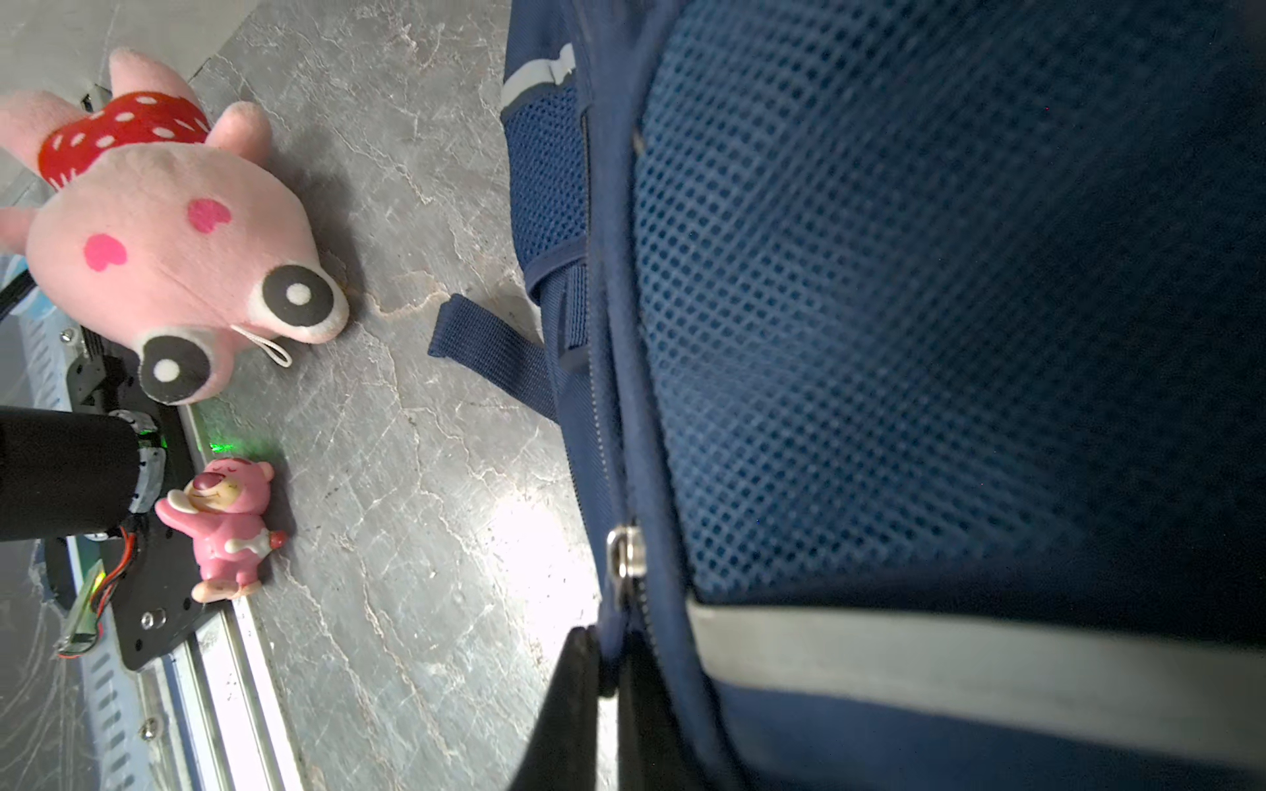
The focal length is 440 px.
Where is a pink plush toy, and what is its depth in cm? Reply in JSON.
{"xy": [169, 245], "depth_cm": 18.9}
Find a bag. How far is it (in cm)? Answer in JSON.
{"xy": [890, 237], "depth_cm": 5.3}
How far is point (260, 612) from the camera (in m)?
0.23
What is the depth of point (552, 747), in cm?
6.2
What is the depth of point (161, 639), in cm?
24.0
